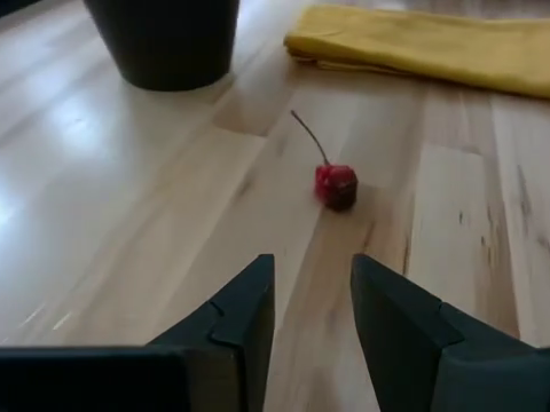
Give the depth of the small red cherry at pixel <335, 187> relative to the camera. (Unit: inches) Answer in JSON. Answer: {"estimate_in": 6.9}
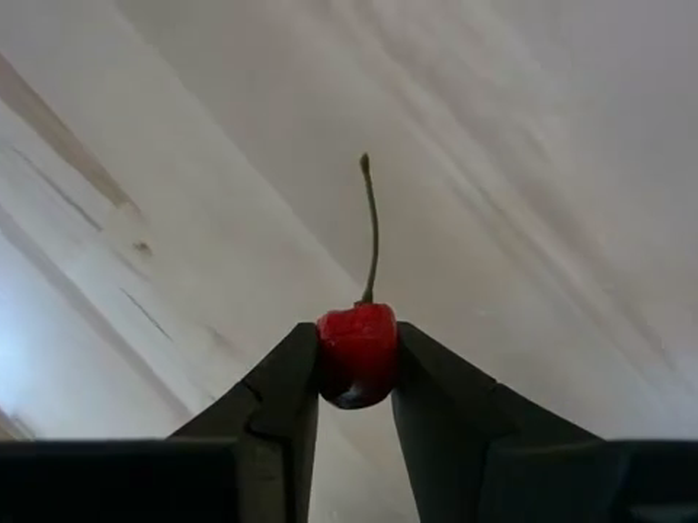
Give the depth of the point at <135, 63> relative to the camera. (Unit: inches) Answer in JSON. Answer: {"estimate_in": 6.4}
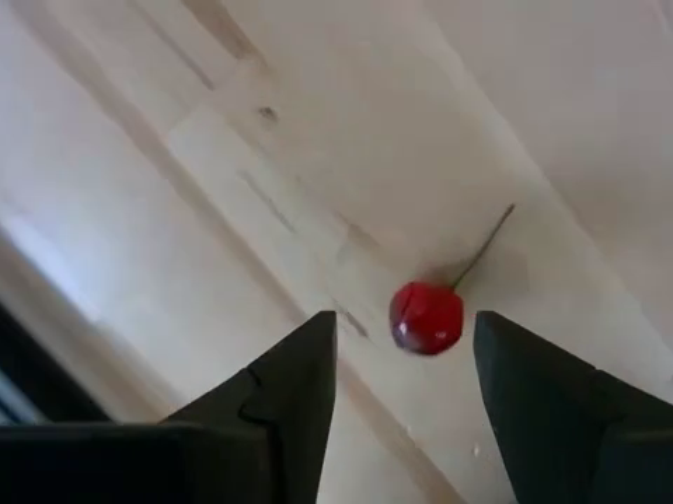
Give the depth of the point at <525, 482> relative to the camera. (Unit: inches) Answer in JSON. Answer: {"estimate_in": 3.1}
